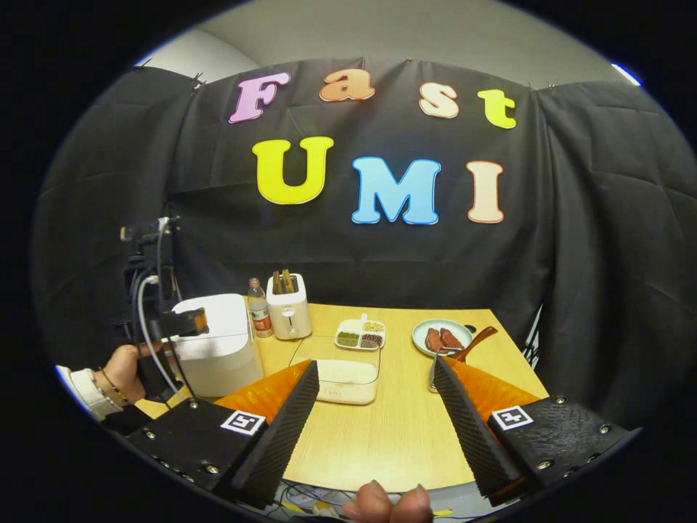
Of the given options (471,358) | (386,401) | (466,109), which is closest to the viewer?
(386,401)

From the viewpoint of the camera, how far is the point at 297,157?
2.672 feet

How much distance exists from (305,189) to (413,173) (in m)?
0.429

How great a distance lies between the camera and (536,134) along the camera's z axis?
670mm

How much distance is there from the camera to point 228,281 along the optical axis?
971mm

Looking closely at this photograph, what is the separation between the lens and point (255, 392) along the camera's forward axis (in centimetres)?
9.6

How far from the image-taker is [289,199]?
87.1 centimetres

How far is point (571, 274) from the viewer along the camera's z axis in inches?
23.26

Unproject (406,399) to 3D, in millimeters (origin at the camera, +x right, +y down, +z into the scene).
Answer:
(128, 369, 447)

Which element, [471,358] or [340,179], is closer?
[471,358]

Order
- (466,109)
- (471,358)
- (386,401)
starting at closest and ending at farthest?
(386,401), (471,358), (466,109)

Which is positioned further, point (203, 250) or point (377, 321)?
point (203, 250)

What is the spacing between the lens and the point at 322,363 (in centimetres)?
57.7

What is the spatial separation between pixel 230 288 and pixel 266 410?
103.8 centimetres

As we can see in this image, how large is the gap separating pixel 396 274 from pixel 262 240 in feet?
1.922

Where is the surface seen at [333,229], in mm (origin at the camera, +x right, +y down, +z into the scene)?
(-60, -145, 921)

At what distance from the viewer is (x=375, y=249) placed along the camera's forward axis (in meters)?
0.941

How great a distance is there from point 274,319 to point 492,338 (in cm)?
71.2

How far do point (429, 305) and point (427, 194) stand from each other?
0.546 metres

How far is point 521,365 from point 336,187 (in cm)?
95.5

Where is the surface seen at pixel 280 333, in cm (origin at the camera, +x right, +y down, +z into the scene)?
(-21.8, 25.2, 68.4)

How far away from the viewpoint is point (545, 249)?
73.8 centimetres
